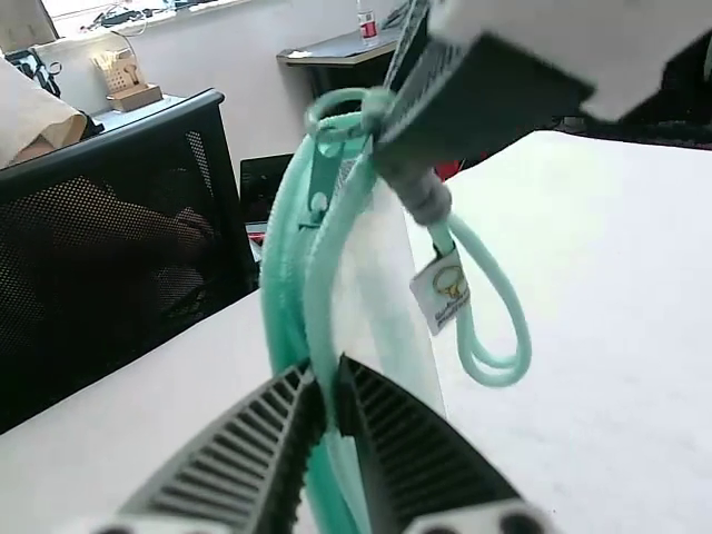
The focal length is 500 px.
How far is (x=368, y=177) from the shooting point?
0.13 metres

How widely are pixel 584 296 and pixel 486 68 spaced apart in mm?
321

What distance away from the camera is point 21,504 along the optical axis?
328 millimetres

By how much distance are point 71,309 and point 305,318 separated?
2.060ft

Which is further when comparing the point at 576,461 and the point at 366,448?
the point at 576,461

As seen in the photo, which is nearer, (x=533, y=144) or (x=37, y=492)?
(x=37, y=492)

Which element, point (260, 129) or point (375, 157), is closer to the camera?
point (375, 157)

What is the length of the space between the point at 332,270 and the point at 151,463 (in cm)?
27.6

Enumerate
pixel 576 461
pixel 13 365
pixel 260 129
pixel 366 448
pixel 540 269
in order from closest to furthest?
pixel 366 448, pixel 576 461, pixel 540 269, pixel 13 365, pixel 260 129

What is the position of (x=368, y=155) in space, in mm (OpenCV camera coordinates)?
(3, -30, 134)

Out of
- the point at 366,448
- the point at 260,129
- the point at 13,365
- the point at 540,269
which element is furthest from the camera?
the point at 260,129

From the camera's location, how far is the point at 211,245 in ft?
2.38

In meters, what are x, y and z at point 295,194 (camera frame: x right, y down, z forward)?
(-0.017, -0.020, 0.137)

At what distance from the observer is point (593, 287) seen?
384 millimetres

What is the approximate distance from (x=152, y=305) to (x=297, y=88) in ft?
7.00

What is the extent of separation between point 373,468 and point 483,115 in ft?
0.25

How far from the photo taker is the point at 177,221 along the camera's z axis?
66.4 cm

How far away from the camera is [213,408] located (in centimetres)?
36.3

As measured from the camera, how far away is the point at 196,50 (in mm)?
2272

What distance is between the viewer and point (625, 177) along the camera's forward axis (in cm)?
52.1

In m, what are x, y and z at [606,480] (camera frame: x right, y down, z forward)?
(0.129, 0.110, 0.261)

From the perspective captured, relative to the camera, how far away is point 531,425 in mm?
297

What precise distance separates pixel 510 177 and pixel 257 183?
3.298ft
